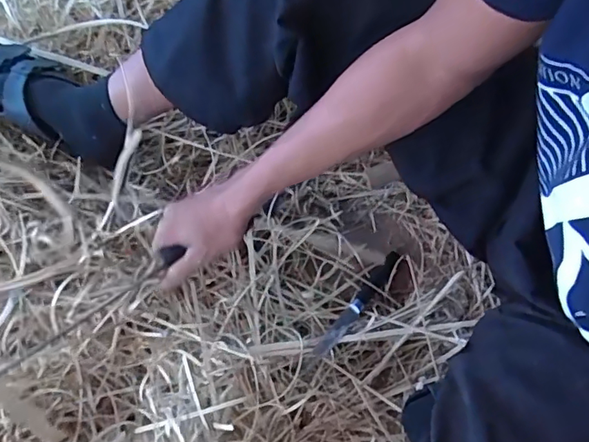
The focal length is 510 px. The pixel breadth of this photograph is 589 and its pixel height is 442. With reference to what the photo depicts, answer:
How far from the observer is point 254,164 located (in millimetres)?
484

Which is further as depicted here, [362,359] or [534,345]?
[362,359]

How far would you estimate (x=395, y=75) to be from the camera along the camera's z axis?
1.350 ft

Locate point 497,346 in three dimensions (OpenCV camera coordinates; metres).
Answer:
(0.172, 0.106, 0.427)

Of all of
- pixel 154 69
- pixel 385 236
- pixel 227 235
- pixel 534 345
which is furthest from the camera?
pixel 385 236

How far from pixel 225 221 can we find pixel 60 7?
0.501 m

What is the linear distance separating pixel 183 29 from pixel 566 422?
50.2 cm

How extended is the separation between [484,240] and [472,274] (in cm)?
17.5

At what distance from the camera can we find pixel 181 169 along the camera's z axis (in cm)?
73.2

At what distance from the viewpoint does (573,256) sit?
0.989 ft

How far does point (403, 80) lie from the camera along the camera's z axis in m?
0.411

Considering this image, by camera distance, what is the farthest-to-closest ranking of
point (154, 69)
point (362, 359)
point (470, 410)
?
point (362, 359), point (154, 69), point (470, 410)

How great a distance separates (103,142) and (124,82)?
12.7cm

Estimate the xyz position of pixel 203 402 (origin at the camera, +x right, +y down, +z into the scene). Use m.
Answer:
(-0.111, 0.223, 0.620)

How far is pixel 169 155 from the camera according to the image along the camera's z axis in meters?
0.739

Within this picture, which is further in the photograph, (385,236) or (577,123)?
(385,236)

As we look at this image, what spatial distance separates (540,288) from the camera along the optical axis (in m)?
0.426

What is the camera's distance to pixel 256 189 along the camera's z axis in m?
0.485

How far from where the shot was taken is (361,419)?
2.110 ft

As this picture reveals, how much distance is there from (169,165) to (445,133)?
1.301ft

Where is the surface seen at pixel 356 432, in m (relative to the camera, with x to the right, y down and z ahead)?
(0.079, 0.267, 0.640)

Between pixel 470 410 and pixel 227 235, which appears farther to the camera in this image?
pixel 227 235

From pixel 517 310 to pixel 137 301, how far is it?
43.5 cm
